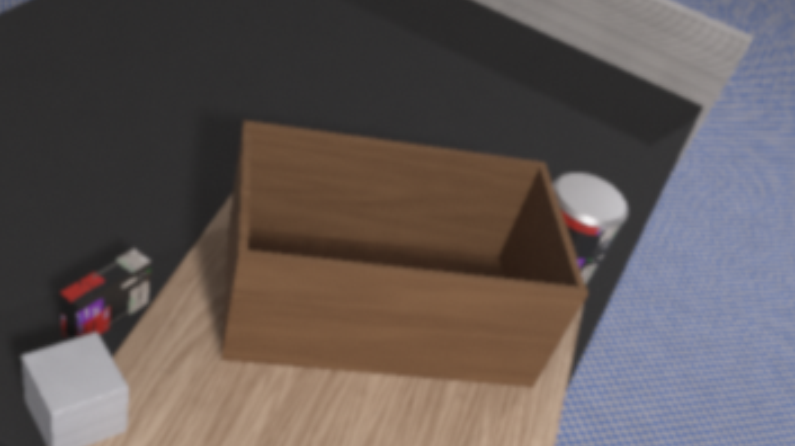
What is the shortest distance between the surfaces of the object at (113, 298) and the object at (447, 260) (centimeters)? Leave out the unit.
7
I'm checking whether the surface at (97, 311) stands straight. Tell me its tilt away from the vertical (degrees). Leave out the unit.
0
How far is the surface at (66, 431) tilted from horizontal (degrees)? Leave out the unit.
90
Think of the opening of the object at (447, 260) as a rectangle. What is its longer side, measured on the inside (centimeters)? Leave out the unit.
27
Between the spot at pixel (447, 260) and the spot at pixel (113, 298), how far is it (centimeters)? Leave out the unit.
33
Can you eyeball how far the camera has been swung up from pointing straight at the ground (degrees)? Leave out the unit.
51
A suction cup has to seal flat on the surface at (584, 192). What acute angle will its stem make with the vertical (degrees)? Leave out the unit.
0
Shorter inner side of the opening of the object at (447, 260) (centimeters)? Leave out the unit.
15
